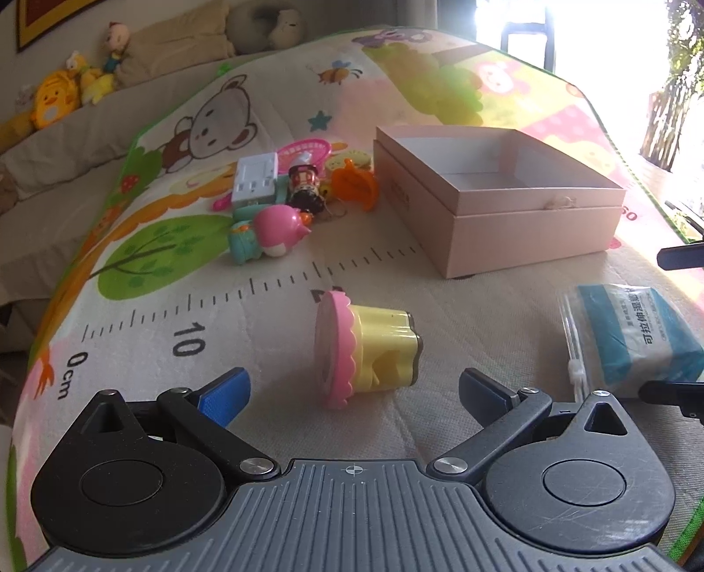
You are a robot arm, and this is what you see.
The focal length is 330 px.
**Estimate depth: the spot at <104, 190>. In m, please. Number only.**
0.668

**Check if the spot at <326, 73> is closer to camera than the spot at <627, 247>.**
no

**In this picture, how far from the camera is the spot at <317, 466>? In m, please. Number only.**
0.061

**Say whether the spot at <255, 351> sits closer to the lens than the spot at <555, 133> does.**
yes

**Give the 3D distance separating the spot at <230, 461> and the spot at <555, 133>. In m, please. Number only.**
0.608

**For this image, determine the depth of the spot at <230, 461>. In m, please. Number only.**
0.061

